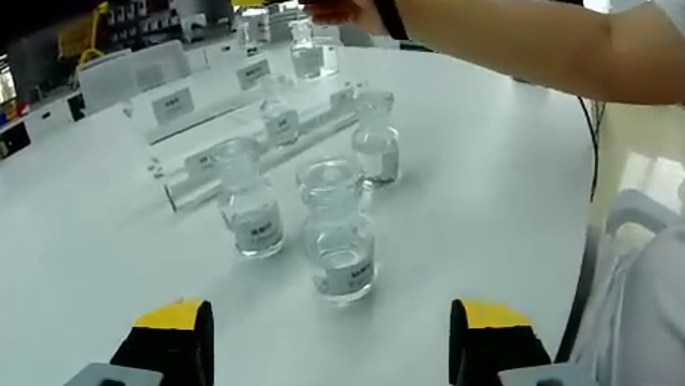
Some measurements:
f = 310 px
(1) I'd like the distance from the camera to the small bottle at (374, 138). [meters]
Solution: About 0.291 meters.
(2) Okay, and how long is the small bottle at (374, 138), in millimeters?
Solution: My estimate is 94 millimeters.
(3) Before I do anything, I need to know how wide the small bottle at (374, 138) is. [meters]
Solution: It's about 0.043 meters across.
